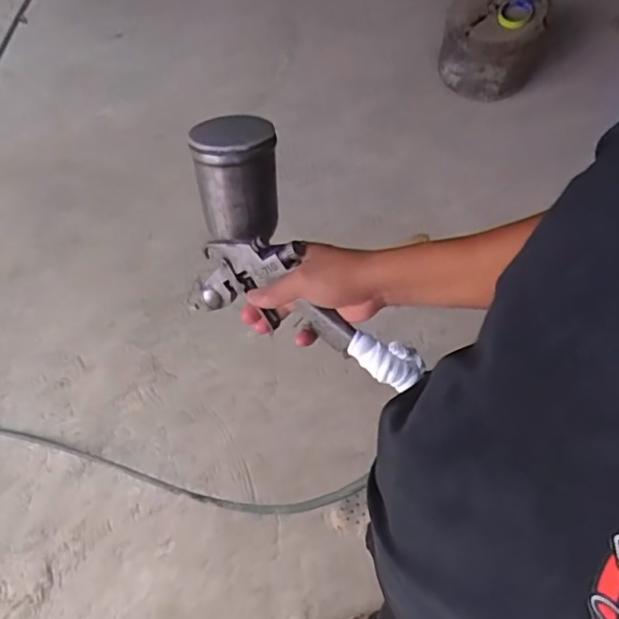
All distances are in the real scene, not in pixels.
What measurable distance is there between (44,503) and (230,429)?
0.446 meters

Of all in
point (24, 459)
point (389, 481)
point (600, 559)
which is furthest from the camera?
point (24, 459)

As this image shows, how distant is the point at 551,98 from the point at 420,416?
5.576 ft

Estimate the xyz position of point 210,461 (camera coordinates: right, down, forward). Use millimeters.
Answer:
(-230, 354, 1359)

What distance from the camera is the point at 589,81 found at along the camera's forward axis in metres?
1.842

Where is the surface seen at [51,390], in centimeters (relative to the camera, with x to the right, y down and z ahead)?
(-63.8, 20.1, 144.6)

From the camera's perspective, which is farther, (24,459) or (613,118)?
(613,118)

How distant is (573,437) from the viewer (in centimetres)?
22.3

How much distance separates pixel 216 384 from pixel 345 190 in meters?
0.628

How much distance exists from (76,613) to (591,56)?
2.052m

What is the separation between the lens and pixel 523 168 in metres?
1.774

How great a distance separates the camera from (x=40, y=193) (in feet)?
5.485

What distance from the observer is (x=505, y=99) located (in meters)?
1.789

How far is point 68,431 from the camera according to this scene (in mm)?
1382

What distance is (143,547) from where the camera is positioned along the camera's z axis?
4.167ft

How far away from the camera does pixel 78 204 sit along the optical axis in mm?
1669

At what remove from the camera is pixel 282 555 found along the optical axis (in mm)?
1267

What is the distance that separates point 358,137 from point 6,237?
3.371 feet

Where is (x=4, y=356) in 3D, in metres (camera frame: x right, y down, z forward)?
(-0.782, 0.122, 1.502)

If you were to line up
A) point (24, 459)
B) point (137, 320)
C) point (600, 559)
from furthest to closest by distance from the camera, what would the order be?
1. point (137, 320)
2. point (24, 459)
3. point (600, 559)

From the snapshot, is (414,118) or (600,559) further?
(414,118)

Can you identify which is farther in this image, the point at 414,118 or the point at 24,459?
the point at 414,118

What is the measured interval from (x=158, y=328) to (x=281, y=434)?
42.1 centimetres
